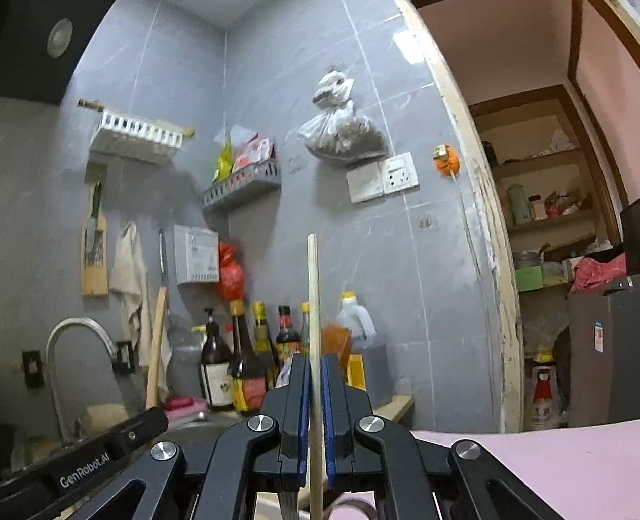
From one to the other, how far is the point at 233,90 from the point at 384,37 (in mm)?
628

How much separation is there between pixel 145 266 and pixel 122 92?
57.0 cm

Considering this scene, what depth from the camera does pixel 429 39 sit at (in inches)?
25.91

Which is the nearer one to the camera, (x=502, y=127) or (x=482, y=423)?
(x=482, y=423)

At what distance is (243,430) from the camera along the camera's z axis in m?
0.072

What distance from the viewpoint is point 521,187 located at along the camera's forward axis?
1599 millimetres

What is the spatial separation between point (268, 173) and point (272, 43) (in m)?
0.605

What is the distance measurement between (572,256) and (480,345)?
4.513ft

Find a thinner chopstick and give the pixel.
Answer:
(312, 309)

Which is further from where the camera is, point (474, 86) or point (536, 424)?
point (474, 86)

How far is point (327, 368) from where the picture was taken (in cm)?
10.9

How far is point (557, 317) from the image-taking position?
1.405 meters

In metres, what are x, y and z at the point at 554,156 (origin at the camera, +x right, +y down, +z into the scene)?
(1.438, -0.664, 1.435)

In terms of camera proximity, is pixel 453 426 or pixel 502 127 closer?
pixel 453 426

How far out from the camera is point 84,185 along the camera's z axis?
60.5 centimetres

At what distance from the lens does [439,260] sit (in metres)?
0.631

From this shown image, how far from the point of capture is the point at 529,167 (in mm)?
1573

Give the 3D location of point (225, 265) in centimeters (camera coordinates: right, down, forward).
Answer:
(-27.1, 1.3, 87.2)
